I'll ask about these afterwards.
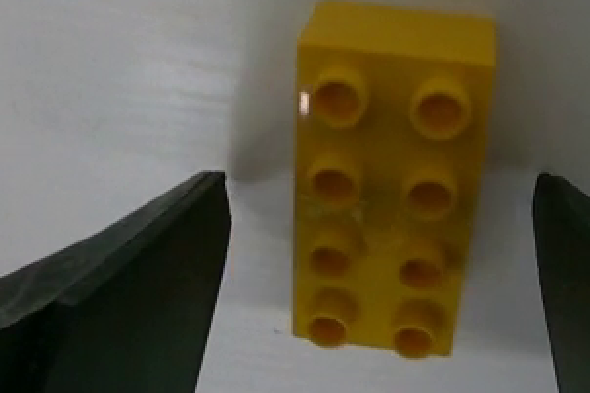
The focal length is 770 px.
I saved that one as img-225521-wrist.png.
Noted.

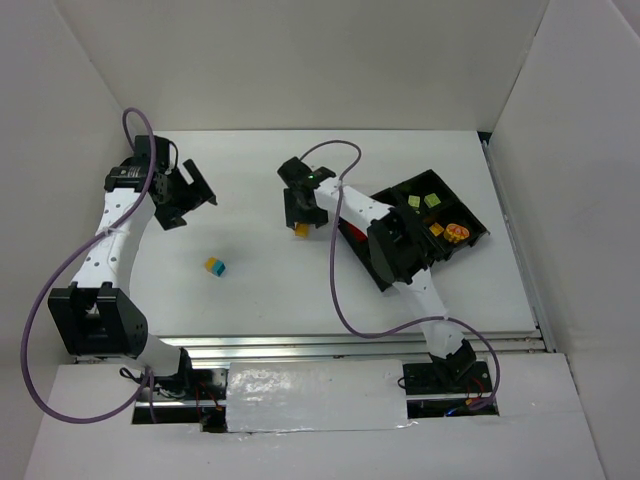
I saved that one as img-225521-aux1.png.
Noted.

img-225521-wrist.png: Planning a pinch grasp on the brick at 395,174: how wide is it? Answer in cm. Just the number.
3.0
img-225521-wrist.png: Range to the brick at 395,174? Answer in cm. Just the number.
12.6
